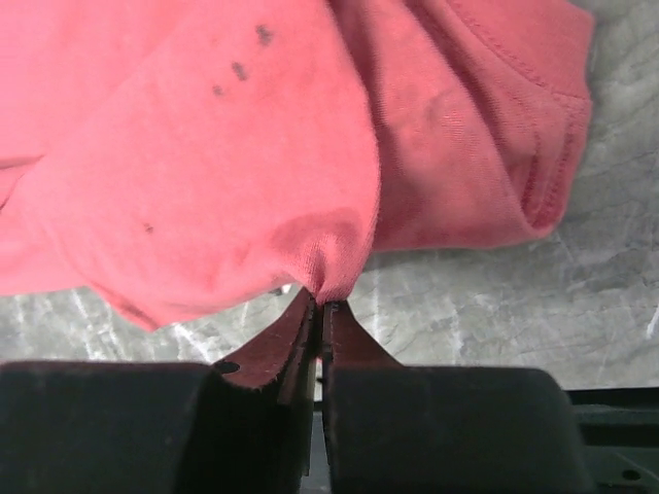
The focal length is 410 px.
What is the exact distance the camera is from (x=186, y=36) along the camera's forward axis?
14.1cm

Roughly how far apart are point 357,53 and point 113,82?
114mm

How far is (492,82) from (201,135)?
10.7cm

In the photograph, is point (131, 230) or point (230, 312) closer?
point (131, 230)

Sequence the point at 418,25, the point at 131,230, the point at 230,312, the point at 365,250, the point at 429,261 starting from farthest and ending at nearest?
the point at 230,312 > the point at 131,230 > the point at 429,261 > the point at 365,250 > the point at 418,25

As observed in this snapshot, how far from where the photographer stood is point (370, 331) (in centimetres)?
18.7

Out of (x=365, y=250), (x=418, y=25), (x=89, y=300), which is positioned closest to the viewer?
(x=418, y=25)

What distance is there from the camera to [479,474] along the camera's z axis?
0.029 metres

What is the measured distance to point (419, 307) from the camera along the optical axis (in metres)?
0.171

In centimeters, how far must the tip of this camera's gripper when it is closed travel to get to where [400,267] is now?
3.6

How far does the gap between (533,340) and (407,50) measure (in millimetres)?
117

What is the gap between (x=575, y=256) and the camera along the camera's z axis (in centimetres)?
13.7

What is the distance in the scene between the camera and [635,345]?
5.66 inches

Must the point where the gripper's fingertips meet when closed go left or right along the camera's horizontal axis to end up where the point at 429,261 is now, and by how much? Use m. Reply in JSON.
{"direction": "right", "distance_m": 0.041}

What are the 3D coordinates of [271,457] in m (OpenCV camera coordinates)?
(-0.010, 0.031, 0.058)

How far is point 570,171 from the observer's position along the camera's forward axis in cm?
12.1

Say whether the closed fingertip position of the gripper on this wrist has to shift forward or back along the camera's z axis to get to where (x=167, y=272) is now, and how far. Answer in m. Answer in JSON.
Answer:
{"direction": "forward", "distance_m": 0.047}

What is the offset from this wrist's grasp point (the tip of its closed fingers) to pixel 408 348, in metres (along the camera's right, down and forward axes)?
(0.037, 0.028, 0.034)

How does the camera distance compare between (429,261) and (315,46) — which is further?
(429,261)

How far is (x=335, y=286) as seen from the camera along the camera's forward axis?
136mm

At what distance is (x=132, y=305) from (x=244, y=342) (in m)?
0.064

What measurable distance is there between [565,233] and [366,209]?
68 mm

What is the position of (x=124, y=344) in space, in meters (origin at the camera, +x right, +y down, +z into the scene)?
(-0.146, 0.068, 0.275)

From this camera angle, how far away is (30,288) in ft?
0.861

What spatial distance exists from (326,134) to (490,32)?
2.28 inches

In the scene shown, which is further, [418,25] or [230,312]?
[230,312]

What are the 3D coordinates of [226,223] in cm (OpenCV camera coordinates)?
(-4.8, -0.9, 17.3)
